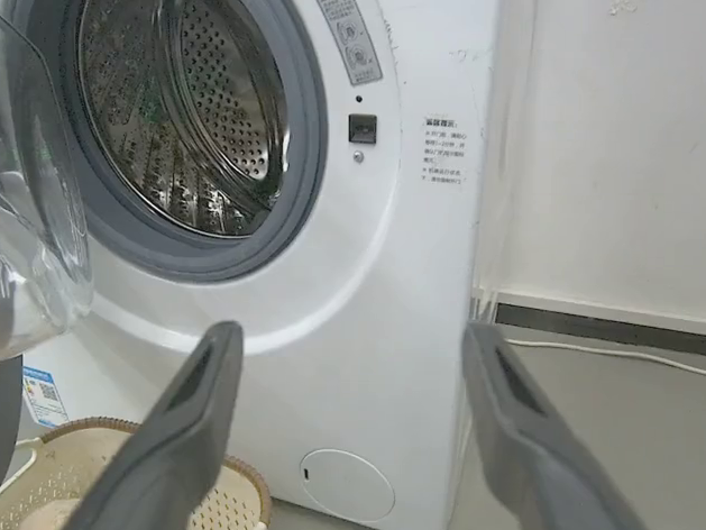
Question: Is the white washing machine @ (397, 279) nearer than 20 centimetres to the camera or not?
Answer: no

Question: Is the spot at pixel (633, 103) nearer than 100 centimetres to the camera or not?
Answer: yes

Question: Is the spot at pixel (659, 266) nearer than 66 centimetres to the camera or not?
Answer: no

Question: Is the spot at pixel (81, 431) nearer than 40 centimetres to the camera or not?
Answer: no

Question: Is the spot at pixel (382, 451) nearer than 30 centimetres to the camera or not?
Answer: no

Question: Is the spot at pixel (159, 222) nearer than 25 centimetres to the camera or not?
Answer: no

